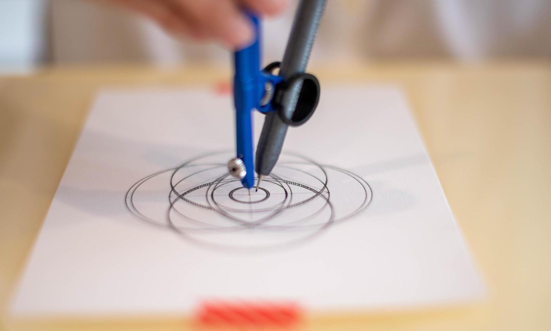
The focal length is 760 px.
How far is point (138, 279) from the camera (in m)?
0.273
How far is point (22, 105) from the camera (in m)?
0.396
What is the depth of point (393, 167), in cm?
33.3
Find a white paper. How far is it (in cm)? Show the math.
Pixel: (224, 260)
Edges: (45, 221), (448, 211)
Size in the image = √((448 − 45)² + (221 − 211)²) = 403 px
Actual size ≈ 15.5 cm
Distance from the camera = focal length × actual size ÷ size in the image = 760 × 15.5 ÷ 403 = 29.2 cm
